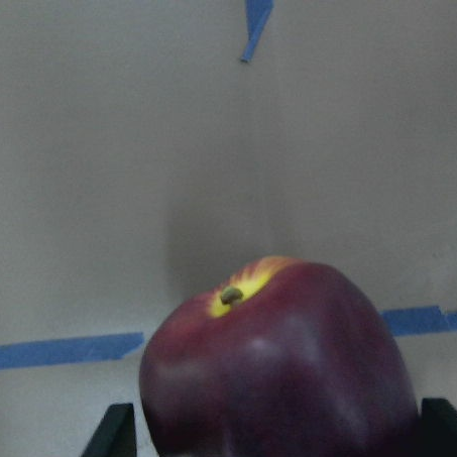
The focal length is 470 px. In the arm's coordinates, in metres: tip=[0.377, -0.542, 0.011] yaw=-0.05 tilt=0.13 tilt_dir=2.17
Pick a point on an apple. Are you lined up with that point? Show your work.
Apple: pixel (278, 373)
Where the gripper would land: (275, 412)
Gap right in the picture: about 0.003 m
Gap up in the picture: about 0.024 m
Picture right, in the arm's axes = (cos(yaw), sin(yaw)) = (cos(-0.05), sin(-0.05)) = (0.999, -0.050)
Picture up, in the arm's axes = (-sin(yaw), cos(yaw)) = (0.050, 0.999)
Move = gap right * picture right + gap up * picture up = 0.003 * (0.999, -0.050) + 0.024 * (0.050, 0.999) = (0.004, 0.024) m
New position = tip + move = (0.377, -0.542) + (0.004, 0.024) = (0.381, -0.518) m
Length of the move = sqrt(0.004^2 + 0.024^2) = 0.024 m
Lined up (within 0.02 m)? 0.024 >= 0.02, so no
